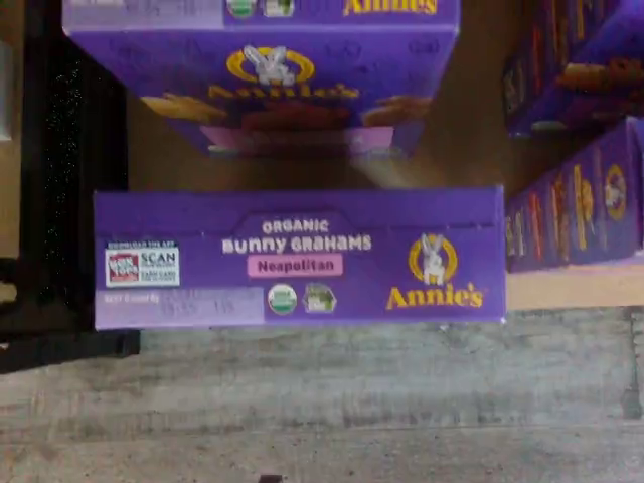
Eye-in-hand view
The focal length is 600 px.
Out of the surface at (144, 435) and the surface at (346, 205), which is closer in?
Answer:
surface at (346, 205)
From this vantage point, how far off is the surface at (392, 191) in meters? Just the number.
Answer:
0.201
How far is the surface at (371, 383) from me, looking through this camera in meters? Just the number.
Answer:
0.463
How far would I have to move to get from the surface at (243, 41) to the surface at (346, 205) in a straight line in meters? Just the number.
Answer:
0.071
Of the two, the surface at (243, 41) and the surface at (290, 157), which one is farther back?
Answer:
surface at (290, 157)
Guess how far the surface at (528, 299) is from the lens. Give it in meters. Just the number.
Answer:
0.394
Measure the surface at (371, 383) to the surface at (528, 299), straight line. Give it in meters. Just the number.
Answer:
0.138
